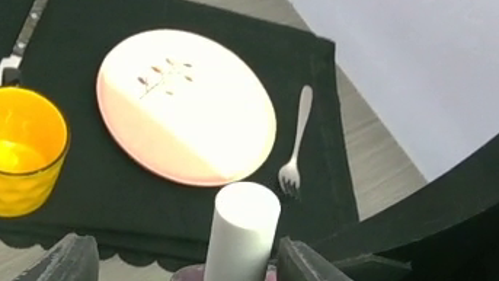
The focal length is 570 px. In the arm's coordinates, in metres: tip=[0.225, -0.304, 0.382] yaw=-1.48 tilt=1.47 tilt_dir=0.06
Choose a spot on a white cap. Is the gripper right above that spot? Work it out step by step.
White cap: pixel (248, 207)
Spot straight below the gripper: (186, 254)
Offset right in the picture ≈ 0.007 m
Offset up in the picture ≈ 0.001 m
Picture right, in the arm's axes = (cos(yaw), sin(yaw)) = (cos(-1.48), sin(-1.48)) = (0.091, -0.996)
Picture up, in the arm's axes = (-sin(yaw), cos(yaw)) = (0.996, 0.091)
Move = offset right × picture right + offset up × picture up = 0.007 × (0.091, -0.996) + 0.001 × (0.996, 0.091) = (0.002, -0.007) m
Target = tip + move = (0.225, -0.304) + (0.002, -0.007) = (0.227, -0.311) m
Distance to move = √(0.002² + (-0.007)²) = 0.007 m
Lined up (within 0.02 m)? 0.007 < 0.02, so yes
